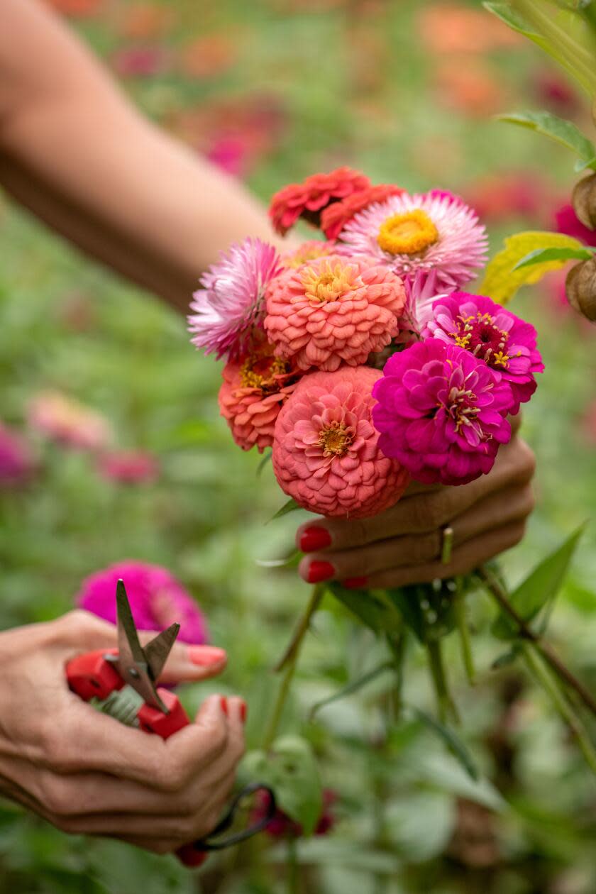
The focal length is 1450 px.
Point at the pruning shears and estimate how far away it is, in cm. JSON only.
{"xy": [149, 709], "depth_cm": 70.6}
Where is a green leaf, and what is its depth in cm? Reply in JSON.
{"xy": [539, 587], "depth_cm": 77.0}
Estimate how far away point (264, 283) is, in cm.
64.3
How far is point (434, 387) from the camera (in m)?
0.59
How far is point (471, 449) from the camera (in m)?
0.59
